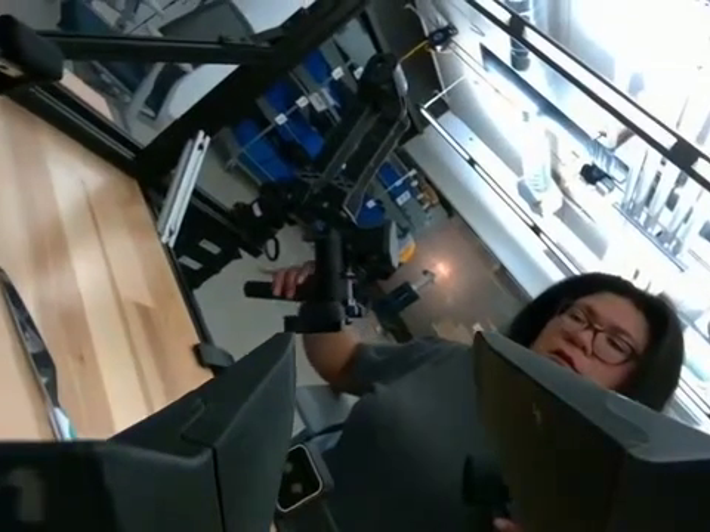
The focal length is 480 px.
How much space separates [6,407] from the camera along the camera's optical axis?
254mm

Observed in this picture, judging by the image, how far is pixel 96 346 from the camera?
34.6 centimetres

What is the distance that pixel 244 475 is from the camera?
6.5 cm

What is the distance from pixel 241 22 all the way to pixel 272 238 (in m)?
1.68

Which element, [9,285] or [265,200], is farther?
[265,200]

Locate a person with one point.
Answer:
(580, 348)

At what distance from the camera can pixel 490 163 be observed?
422.9 centimetres

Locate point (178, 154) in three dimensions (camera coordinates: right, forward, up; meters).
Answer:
(-0.222, 0.598, 0.140)

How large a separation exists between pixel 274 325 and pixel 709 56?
273.6 cm

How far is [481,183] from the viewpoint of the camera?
422.9 centimetres

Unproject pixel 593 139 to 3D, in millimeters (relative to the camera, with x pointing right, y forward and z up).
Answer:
(1662, 3355, 881)

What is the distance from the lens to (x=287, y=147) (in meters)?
3.86

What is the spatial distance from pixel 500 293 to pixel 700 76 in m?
2.03

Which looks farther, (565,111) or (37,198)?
(565,111)

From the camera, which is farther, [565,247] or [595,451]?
[565,247]

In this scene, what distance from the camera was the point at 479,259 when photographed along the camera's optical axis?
13.479 feet

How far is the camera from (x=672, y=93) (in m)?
2.75

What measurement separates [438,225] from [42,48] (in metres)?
4.00
